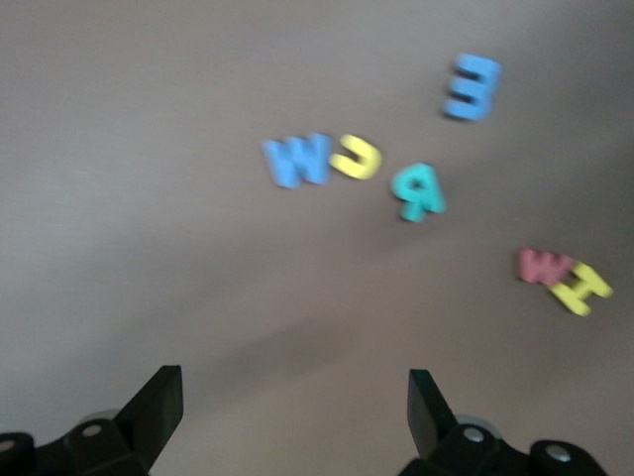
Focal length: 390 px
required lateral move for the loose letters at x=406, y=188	Right
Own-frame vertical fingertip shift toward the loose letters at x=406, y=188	Up
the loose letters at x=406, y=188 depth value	25.9 centimeters
